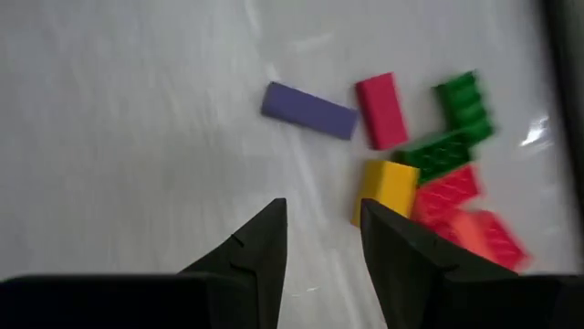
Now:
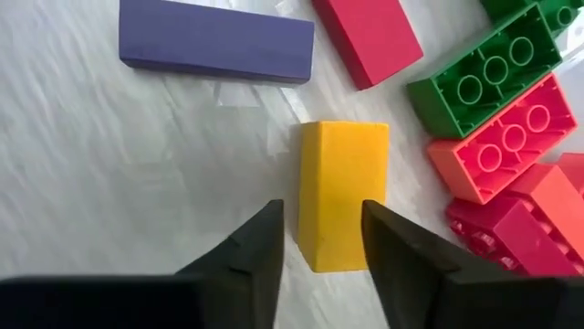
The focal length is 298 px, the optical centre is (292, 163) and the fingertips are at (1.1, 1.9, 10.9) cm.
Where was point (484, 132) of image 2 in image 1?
[432, 187]
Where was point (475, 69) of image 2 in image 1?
[431, 153]
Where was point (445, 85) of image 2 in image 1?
[415, 157]
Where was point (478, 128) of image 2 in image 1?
[429, 183]
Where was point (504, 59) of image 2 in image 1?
[446, 151]
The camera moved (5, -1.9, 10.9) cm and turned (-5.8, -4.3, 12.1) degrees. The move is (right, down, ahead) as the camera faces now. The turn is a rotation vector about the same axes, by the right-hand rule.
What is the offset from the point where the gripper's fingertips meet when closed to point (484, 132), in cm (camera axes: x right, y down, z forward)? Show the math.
In image 1: (432, 187)
Lens distortion: small
Without the rotation = (432, 187) rotated by (5.8, 4.3, -12.1) degrees = (459, 124)
Parallax in x = 459 - 484 = -25 px
Pixels from centre = 459 - 292 = 167 px
Depth = (focal length * move right - pixels from centre * move ahead) / parallax = (298 * 5 - 167 * 10.9) / (-25) = (1490 - 1820.3) / (-25) = -330.3 / (-25) = 13.2 cm
Right of the camera = (x - centre x) * depth / focal length = (484 - 292) * 13.2 / 298 = 8.5 cm
Down from the camera = (y - centre y) * depth / focal length = (132 - 163) * 13.2 / 298 = -1.4 cm
From the fingertips = (right, down, depth) - fingertips = (8.5, -1.4, 13.2) - (1.1, 1.9, 10.9) = (7.4, -3.3, 2.3) cm
Would the fingertips close on that exact spot? no
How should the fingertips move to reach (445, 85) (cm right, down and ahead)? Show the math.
In image 1: (415, 157)
Lens distortion: small, but the parallax is too slight for a reliable depth
Depth by eye ≈ 13.3 cm
Right of the camera = (x - centre x) * depth / focal length = (445 - 292) * 13.3 / 298 = 6.8 cm
Down from the camera = (y - centre y) * depth / focal length = (85 - 163) * 13.3 / 298 = -3.5 cm
From the fingertips = (right, down, depth) - fingertips = (6.8, -3.5, 13.3) - (1.1, 1.9, 10.9) = (5.7, -5.4, 2.4) cm
Would the fingertips close on that exact spot? no
